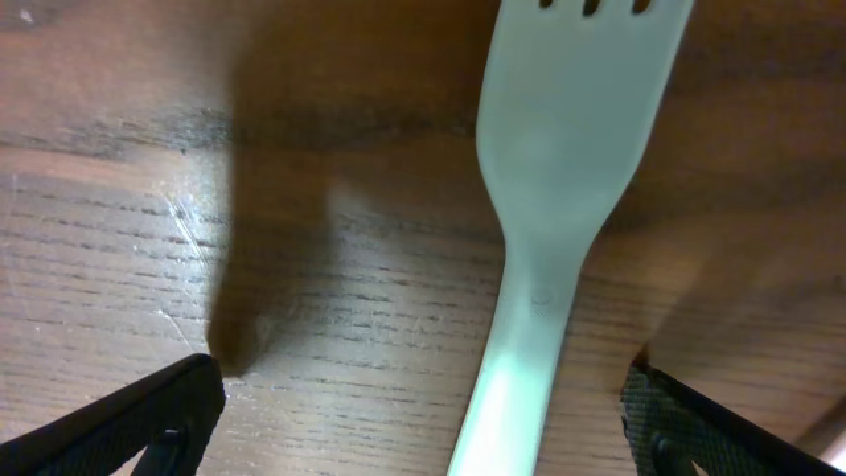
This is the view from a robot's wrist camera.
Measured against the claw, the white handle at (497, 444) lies right.
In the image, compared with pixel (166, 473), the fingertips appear higher.
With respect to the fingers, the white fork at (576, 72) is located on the right.
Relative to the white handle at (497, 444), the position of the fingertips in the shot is higher.
